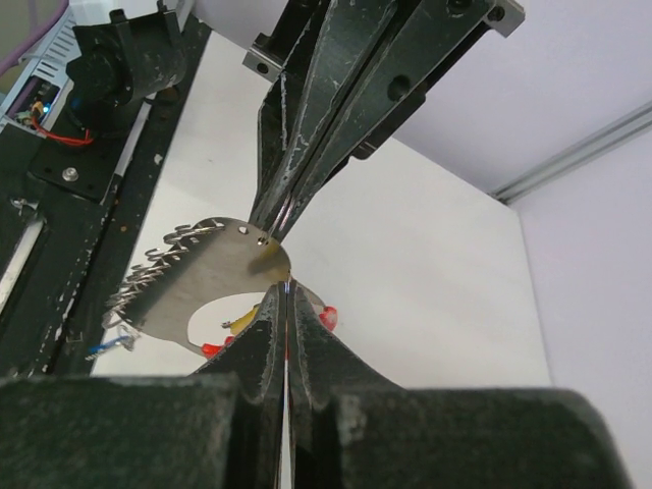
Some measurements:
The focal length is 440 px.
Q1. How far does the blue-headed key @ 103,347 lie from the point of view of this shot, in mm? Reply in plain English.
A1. Somewhere near 376 mm.

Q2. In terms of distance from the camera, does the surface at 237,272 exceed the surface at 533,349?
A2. No.

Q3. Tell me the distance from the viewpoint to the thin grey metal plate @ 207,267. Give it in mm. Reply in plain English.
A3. The depth is 189 mm.

